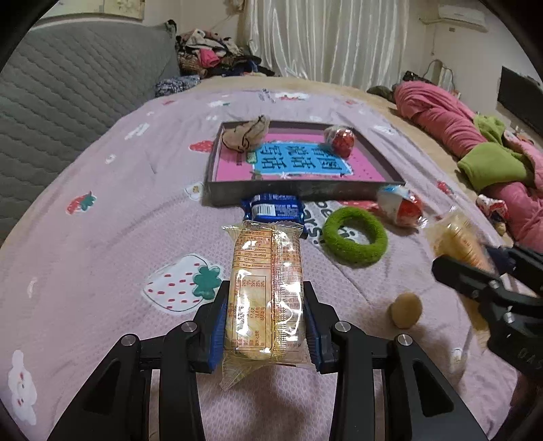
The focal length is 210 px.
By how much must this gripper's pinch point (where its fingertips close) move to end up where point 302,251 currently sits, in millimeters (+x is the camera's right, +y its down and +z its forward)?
(36, -15, 86)

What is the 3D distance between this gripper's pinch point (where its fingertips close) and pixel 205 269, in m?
0.086

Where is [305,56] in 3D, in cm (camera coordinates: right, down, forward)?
(42.4, -203.1, 176.1)

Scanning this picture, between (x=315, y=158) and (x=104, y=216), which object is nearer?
(x=104, y=216)

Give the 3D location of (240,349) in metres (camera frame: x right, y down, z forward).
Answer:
(-0.013, 0.053, 0.084)

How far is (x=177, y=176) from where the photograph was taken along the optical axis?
11.65 inches

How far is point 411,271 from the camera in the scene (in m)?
0.191

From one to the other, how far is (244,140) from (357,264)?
0.857 feet

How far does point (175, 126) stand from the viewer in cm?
43.9

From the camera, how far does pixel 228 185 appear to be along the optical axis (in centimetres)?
25.3

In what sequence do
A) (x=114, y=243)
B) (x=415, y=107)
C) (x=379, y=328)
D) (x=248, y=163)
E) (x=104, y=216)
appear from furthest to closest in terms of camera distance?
1. (x=415, y=107)
2. (x=248, y=163)
3. (x=104, y=216)
4. (x=114, y=243)
5. (x=379, y=328)

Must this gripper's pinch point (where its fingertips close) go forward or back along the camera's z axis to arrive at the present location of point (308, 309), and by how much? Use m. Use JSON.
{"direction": "back", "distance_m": 0.038}

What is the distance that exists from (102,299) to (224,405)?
15.0 cm

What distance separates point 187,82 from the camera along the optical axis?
92.9cm

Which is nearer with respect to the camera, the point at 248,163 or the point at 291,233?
the point at 291,233

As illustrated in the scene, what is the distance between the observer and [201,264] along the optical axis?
7.66 inches

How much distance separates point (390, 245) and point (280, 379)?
189 mm

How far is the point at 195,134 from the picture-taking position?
1.322 feet

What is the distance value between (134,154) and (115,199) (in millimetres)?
156

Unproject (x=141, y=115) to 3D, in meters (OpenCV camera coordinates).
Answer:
(-0.422, -0.389, 0.520)

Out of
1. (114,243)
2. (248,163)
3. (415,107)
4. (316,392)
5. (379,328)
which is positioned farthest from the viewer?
(415,107)

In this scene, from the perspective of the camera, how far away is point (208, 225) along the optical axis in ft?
0.774

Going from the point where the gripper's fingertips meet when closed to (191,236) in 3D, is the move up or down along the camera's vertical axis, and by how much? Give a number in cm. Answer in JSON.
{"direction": "up", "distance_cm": 3.0}

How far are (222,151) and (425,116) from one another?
891 millimetres

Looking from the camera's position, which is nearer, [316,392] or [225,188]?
[316,392]

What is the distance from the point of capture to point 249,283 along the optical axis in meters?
0.104

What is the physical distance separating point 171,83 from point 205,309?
1.298m
